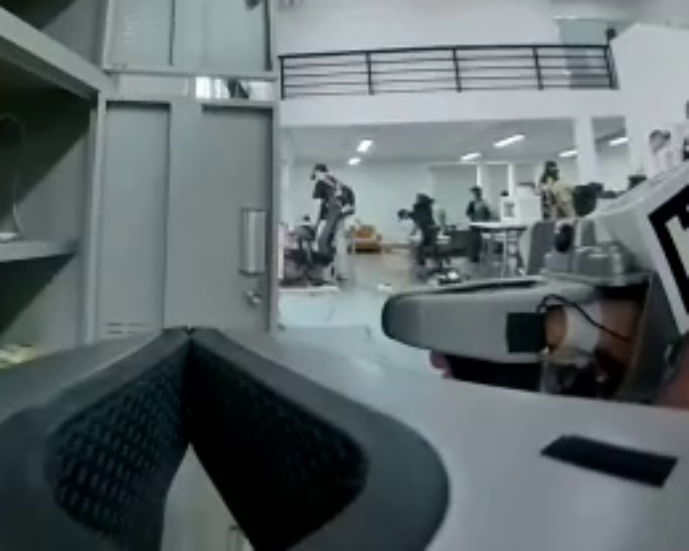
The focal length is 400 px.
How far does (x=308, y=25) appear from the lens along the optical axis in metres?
5.889

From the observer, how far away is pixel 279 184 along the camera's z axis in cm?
55.6

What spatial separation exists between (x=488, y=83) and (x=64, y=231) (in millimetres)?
7832

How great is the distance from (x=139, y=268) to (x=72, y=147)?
0.711ft

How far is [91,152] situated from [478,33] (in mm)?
7619

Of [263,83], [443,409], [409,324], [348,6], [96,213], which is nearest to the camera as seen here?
[443,409]

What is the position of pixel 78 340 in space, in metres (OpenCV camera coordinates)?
(-0.368, 0.117, 0.511)

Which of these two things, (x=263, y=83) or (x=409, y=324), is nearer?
(x=409, y=324)

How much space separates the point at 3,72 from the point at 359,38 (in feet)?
22.572

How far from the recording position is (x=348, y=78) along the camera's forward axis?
6.466m

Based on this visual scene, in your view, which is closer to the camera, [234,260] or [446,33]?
[234,260]

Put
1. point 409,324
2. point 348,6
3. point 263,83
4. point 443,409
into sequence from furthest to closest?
point 348,6, point 263,83, point 409,324, point 443,409

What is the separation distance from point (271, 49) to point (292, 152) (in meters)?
5.921

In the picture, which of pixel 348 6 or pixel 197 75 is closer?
pixel 197 75

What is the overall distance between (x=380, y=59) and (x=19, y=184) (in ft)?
23.489

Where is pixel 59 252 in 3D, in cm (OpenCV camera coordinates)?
(-37.0, -1.0, 44.9)

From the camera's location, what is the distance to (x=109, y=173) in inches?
17.96

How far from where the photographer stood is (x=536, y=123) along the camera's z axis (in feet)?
22.703

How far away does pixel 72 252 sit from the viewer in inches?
19.22

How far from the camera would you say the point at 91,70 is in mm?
386

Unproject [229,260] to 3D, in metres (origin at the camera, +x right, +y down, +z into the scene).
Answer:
(-0.153, -0.016, 0.543)

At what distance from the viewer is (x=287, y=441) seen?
0.083 metres

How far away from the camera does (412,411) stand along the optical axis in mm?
76
